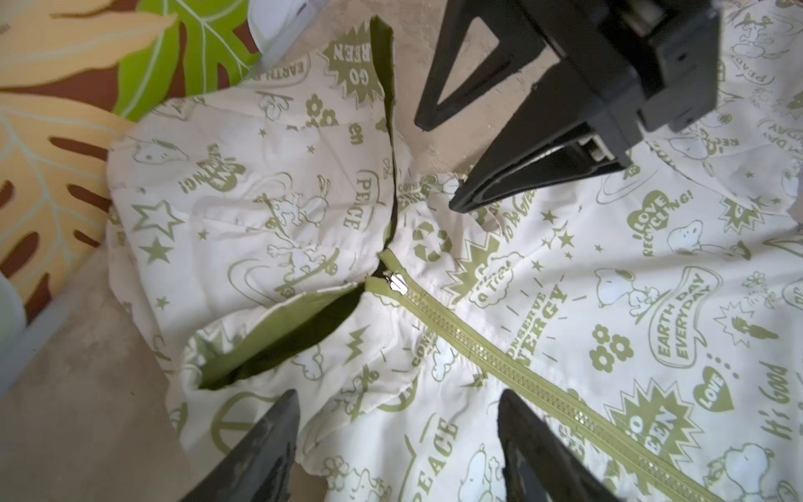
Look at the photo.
> Along the approach axis only, how far from the fingertips to the printed cloth at (612,295)?
a. 12 cm
b. 8 cm
c. 5 cm
a.
> Measure the sideways offset of the printed cloth at (612,295) from the jaws.
a. right by 17 cm
b. left by 17 cm
a.
> What is the separation between the fingertips and the olive zipper strip?
a. 14 cm
b. 7 cm
a.
